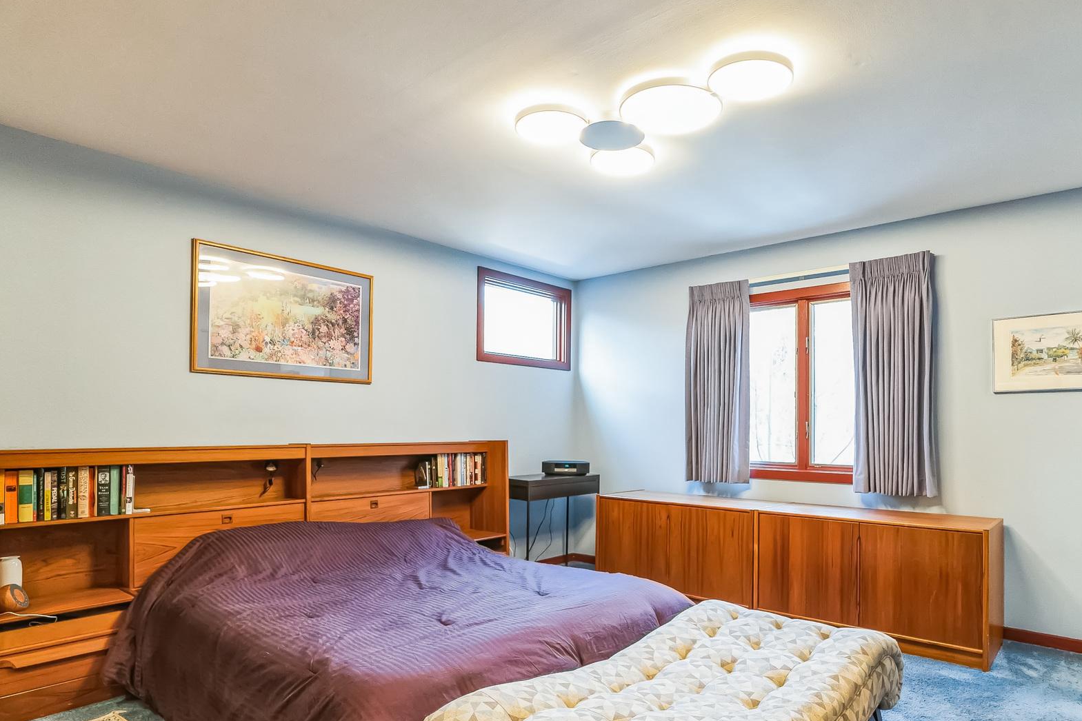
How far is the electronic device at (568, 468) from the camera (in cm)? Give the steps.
Opposite edges: (542, 468), (589, 468)
Actual span ~ 38.6 cm
Span in pixels = 589 - 542 = 47 px
Focal length ~ 630 px
Distance = focal length * actual span / span in pixels = 630 * 38.6 / 47 = 517.4 cm
